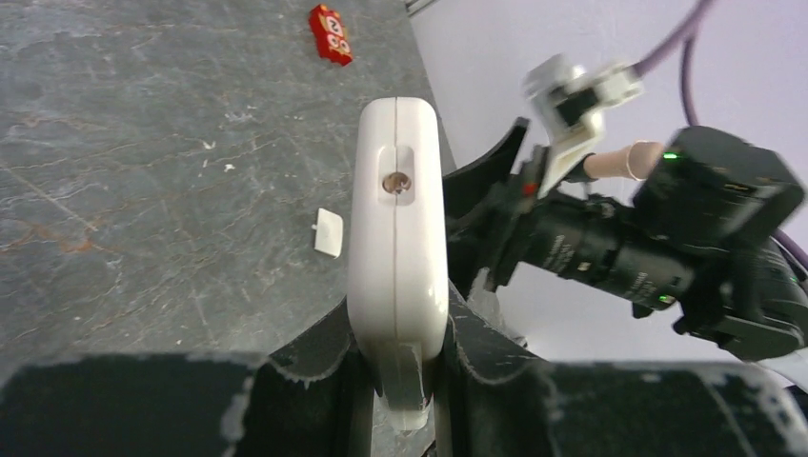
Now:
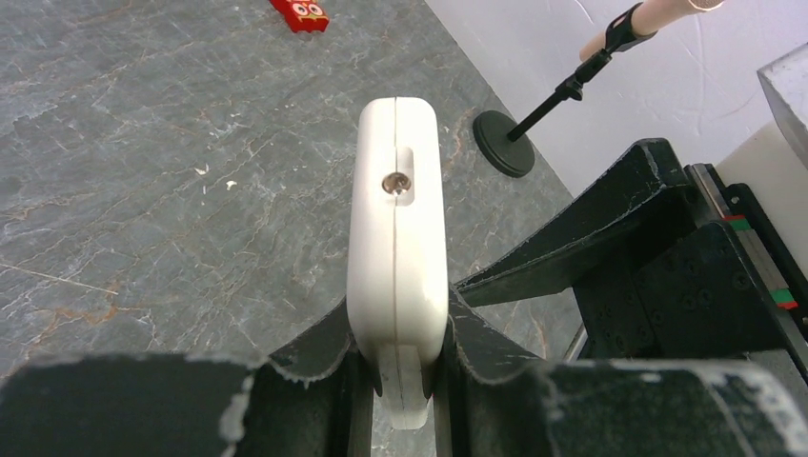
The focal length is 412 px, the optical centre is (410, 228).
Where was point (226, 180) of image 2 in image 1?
[226, 162]
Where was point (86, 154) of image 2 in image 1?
[111, 89]
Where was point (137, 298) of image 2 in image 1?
[113, 241]
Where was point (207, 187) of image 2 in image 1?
[208, 161]
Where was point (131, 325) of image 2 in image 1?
[99, 265]
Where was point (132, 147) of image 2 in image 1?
[155, 99]
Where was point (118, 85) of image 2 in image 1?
[161, 39]
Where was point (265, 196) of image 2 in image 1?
[254, 189]
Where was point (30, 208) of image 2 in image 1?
[43, 118]
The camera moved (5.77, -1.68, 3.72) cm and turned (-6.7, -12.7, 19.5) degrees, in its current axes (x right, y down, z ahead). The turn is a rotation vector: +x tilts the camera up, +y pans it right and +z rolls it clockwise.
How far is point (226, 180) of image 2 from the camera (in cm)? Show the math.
In image 1: (226, 162)
Lens distortion: small
Corrected for the turn = (226, 162) rotated by (6.7, 12.7, -19.5) degrees = (305, 166)
Disparity in x = 305 - 226 = 79 px
Pixels from centre = 305 - 410 = -105 px
Depth = (focal length * move right - pixels from centre * move ahead) / disparity = (412 * 5.77 - (-105) * 3.72) / 79 = (2377.24 - (-390.6)) / 79 = 2767.84 / 79 = 35.0 cm
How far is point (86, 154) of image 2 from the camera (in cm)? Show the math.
In image 1: (111, 89)
Lens distortion: small
Corrected for the turn = (111, 89) rotated by (6.7, 12.7, -19.5) degrees = (193, 141)
Disparity in x = 193 - 86 = 107 px
Pixels from centre = 193 - 410 = -217 px
Depth = (focal length * move right - pixels from centre * move ahead) / disparity = (412 * 5.77 - (-217) * 3.72) / 107 = (2377.24 - (-807.24)) / 107 = 3184.48 / 107 = 29.8 cm
